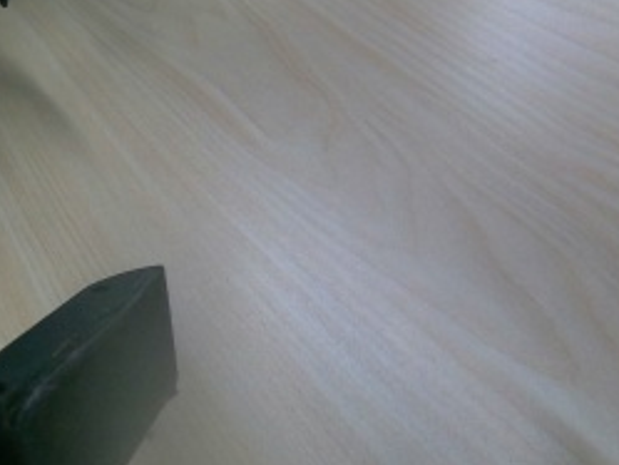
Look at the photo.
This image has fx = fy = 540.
pixel (289, 259) camera distance: 17 centimetres
pixel (93, 175) distance to camera: 20 centimetres
line length pixel (93, 175) to pixel (289, 259): 8 centimetres
pixel (513, 369) depth from viewpoint: 13 centimetres
pixel (254, 135) distance from viewpoint: 20 centimetres
distance between pixel (279, 43) and pixel (513, 369): 17 centimetres
spatial distance pixel (43, 334) to pixel (254, 135): 15 centimetres
